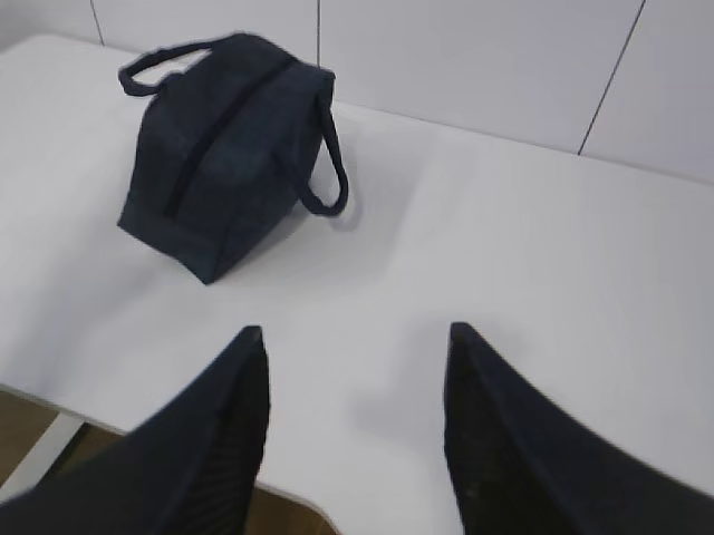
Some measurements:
quick q: the spot at pixel <437, 358> farther from cam than the spot at pixel <577, 175>? no
How far off is the spot at pixel <282, 186> from whoever took this picture? 545 millimetres
Order the spot at pixel <215, 85> and the spot at pixel <64, 30> by distance to the camera: which is closest? the spot at pixel <215, 85>
Ranking the spot at pixel <30, 129> and the spot at pixel <193, 300> by distance from the camera, which comes out farther? the spot at pixel <30, 129>
